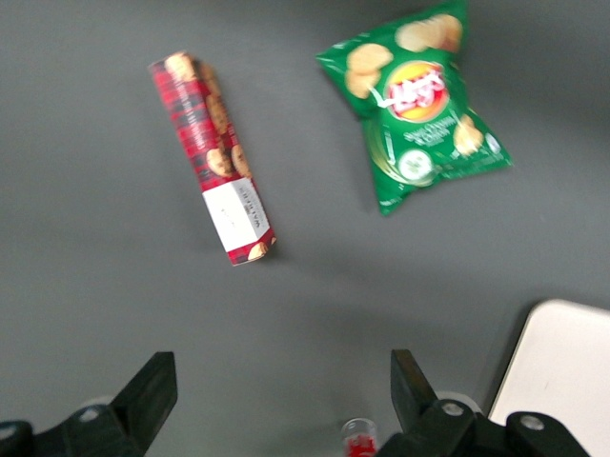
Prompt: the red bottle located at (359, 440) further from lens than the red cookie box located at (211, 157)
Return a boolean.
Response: true

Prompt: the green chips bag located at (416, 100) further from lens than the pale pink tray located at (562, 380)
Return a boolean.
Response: false

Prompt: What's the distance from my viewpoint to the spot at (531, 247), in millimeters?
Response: about 499 mm

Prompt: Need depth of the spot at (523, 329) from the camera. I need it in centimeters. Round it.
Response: about 52 cm

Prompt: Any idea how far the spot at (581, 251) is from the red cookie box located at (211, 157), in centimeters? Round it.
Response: about 50 cm

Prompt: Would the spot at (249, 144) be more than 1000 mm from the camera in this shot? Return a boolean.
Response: false

